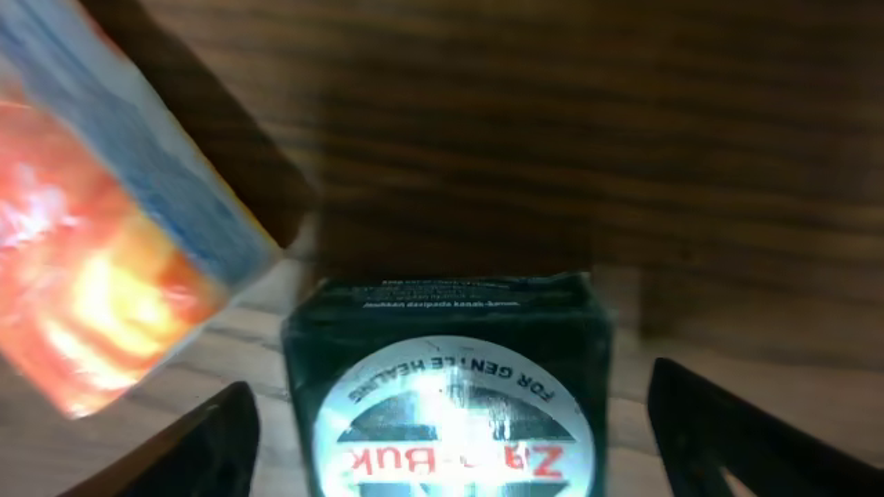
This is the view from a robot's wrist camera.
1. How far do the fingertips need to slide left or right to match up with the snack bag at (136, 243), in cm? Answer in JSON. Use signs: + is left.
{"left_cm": 5}
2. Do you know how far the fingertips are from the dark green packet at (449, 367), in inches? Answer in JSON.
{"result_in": 1}
